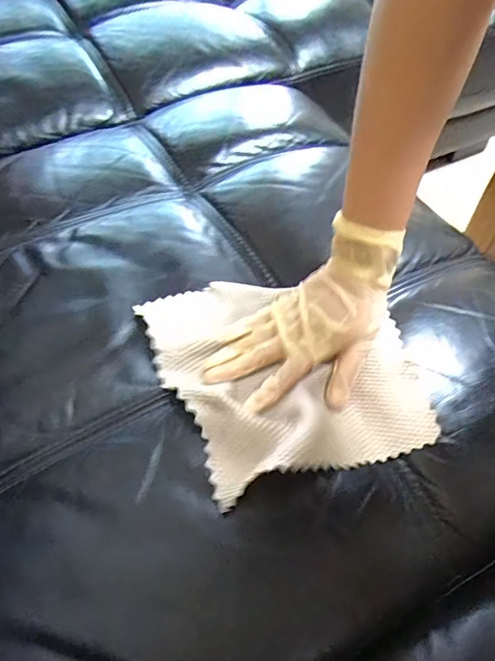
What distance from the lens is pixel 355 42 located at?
2.914 ft

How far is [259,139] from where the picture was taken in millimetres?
627

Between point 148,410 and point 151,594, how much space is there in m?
0.146

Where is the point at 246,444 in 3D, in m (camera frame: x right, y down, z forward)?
(0.000, 0.091, 0.347)

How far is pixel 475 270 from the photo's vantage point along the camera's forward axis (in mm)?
499

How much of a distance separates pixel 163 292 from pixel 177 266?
1.58 inches

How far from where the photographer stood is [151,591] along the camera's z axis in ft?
1.018

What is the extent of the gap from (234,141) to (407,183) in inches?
12.91

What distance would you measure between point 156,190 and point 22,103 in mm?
340

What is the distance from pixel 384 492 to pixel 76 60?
33.43 inches

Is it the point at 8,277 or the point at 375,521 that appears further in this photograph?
the point at 8,277

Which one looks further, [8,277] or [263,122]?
[263,122]

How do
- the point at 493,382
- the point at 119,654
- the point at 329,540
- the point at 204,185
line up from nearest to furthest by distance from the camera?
the point at 119,654 < the point at 329,540 < the point at 493,382 < the point at 204,185

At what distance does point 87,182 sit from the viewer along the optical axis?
0.592m

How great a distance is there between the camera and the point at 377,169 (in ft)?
1.200

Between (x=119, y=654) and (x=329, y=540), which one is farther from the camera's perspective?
(x=329, y=540)

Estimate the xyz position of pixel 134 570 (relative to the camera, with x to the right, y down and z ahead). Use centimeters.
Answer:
(-8.2, 17.6, 31.4)

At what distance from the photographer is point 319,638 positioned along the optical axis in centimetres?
31.3

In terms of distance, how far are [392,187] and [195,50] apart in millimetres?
635

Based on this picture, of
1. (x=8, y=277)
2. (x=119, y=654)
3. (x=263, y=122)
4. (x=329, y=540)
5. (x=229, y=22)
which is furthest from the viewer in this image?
(x=229, y=22)

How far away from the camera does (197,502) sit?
13.29 inches

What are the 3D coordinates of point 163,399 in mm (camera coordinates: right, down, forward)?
(-74, 63, 395)

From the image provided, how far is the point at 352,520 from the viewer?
1.167 ft
